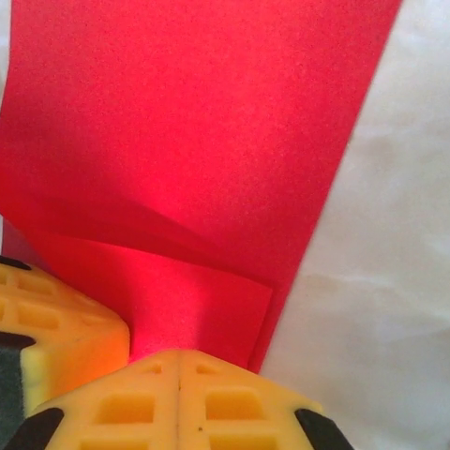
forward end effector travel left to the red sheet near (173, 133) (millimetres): 19
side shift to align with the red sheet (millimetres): left 2
